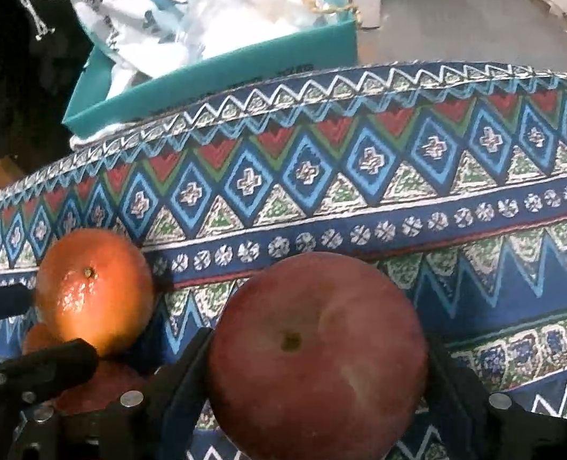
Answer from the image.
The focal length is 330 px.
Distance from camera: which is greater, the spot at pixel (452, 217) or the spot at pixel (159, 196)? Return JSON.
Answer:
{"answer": "spot at pixel (159, 196)"}
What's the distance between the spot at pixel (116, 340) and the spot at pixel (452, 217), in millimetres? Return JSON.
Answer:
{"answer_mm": 181}
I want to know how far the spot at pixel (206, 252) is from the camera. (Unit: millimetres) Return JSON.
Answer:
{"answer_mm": 183}
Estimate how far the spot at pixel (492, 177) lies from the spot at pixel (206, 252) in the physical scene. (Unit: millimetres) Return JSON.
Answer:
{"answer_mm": 167}
